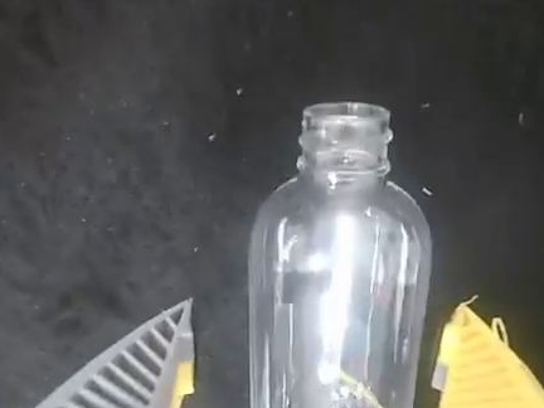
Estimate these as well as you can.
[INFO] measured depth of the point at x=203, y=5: 6.3 in.
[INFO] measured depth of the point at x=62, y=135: 6.7 in.
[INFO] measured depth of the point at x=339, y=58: 6.3 in.
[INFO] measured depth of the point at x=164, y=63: 6.5 in.
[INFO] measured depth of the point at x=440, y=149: 6.4 in.
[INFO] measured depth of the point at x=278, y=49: 6.3 in.
